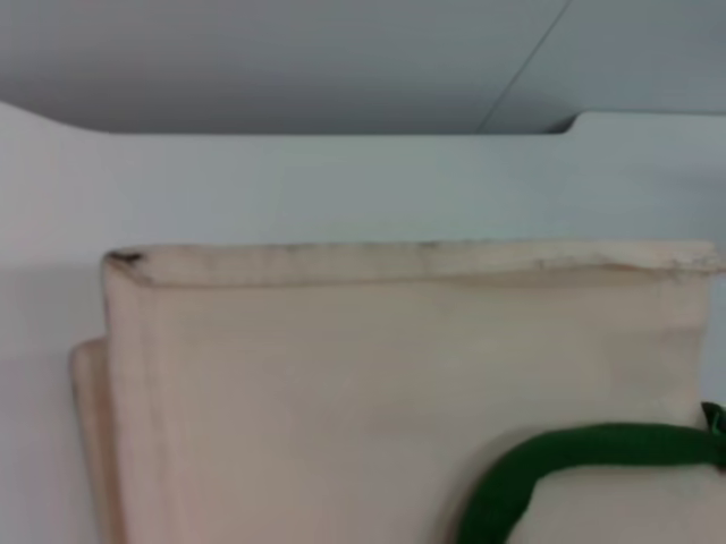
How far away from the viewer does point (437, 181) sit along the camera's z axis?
0.46m

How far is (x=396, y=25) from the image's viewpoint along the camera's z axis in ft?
1.32

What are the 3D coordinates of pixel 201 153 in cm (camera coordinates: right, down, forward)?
(-9.1, -7.2, 41.1)

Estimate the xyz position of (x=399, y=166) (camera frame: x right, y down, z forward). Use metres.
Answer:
(0.029, -0.072, 0.456)

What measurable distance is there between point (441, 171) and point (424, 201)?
28 mm

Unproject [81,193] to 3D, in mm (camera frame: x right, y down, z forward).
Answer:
(-150, -45, 380)

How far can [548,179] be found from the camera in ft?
1.63

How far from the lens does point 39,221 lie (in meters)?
0.36

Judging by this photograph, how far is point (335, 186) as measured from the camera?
0.43 m

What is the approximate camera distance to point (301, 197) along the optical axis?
42.3 centimetres

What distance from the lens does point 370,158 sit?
0.45 m

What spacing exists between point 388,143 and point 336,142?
36mm

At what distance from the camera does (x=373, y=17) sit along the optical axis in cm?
39.4

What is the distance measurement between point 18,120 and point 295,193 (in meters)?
0.16

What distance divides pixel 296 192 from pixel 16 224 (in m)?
0.15

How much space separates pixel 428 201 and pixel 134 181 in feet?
0.60

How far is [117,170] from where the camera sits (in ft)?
1.28

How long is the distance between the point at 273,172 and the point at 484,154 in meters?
0.15
